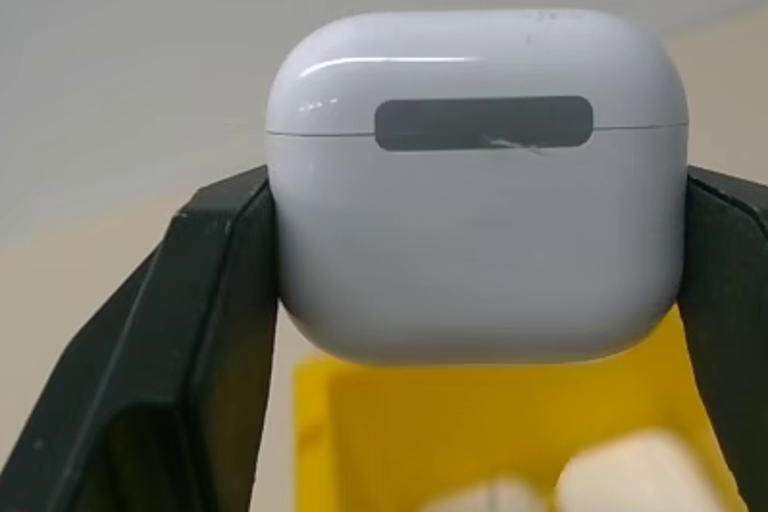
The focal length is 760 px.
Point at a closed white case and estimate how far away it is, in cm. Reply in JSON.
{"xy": [476, 183], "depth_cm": 8.6}
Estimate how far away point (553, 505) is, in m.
0.23
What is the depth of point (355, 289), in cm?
8.8
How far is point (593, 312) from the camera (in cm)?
8.8
